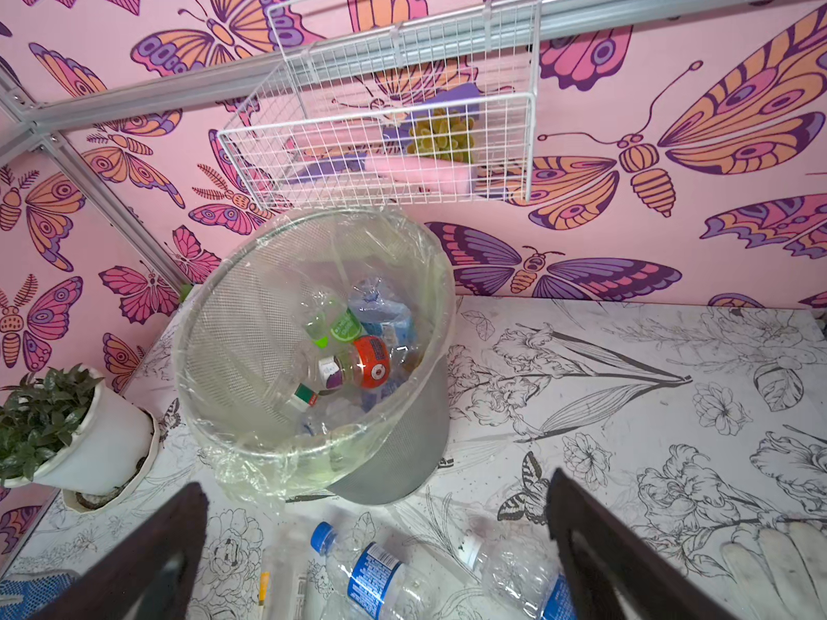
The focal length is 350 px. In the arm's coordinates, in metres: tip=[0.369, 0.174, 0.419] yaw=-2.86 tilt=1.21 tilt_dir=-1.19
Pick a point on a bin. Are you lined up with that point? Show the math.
Bin: at (233, 332)
Going straight down, the gripper lands at: (471, 610)
Offset right in the image ≈ -0.208 m
Offset up in the image ≈ 0.213 m
Image right, in the arm's axes = (cos(yaw), sin(yaw)) = (cos(-2.86), sin(-2.86)) = (-0.961, -0.278)
Image up, in the arm's axes = (-sin(yaw), cos(yaw)) = (0.278, -0.961)
Move = offset right × image right + offset up × image up = -0.208 × (-0.961, -0.278) + 0.213 × (0.278, -0.961) = (0.259, -0.147) m
Goal = tip + move = (0.369, 0.174) + (0.259, -0.147) = (0.628, 0.027) m
Distance to move = √(0.259² + (-0.147)²) = 0.298 m
Lined up (within 0.02 m)? 0.298 ≥ 0.02, so no
